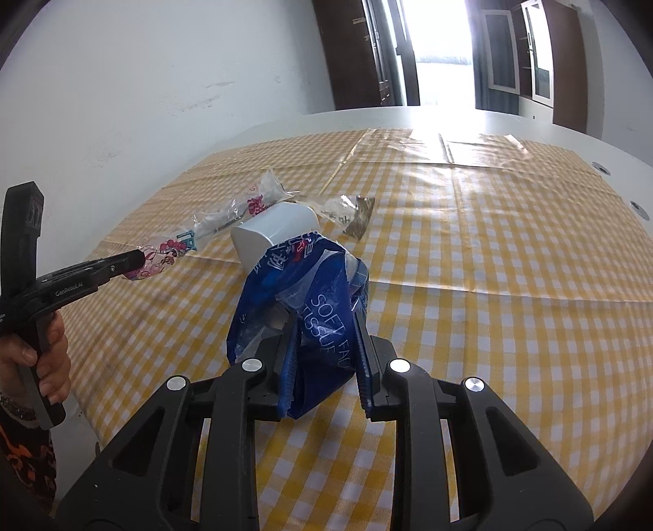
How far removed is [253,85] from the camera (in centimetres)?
109.5

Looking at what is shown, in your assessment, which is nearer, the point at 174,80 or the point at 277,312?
the point at 277,312

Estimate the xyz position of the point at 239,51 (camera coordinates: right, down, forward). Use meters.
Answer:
(-0.445, -1.083, 0.921)

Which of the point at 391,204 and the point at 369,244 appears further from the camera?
the point at 391,204

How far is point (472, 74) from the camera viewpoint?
216.8 cm

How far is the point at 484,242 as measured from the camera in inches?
8.67

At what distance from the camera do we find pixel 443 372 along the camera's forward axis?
141 millimetres

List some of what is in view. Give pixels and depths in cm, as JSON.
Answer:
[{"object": "crumpled blue tissue bag", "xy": [302, 286], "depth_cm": 11.8}, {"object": "bin", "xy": [278, 233], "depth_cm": 19.4}, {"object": "checked cloth", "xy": [490, 286], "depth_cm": 18.1}]

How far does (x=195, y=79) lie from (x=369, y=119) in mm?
758

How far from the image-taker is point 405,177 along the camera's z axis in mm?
353

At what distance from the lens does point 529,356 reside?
0.413ft

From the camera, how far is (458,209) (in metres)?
0.27

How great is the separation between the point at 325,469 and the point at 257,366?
0.10m

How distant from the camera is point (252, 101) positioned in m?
1.12

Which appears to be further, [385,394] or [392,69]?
[392,69]

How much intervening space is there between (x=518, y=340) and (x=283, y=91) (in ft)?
5.66

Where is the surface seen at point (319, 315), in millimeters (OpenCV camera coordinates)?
(-2, 24, 107)

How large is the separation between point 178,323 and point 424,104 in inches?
144.04
